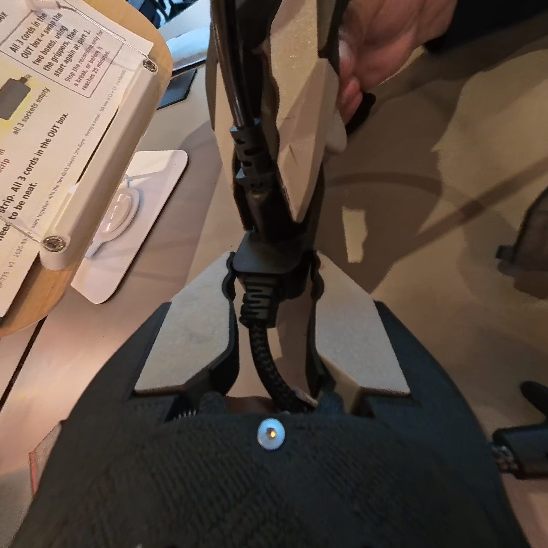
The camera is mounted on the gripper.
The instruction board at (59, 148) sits 18.3 centimeters from the camera.
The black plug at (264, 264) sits 11.6 centimeters from the camera.
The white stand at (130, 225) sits 30.5 centimeters from the camera.
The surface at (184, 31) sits 50.1 centimeters from the camera.
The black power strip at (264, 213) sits 11.4 centimeters from the camera.
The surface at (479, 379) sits 11.3 centimeters from the camera.
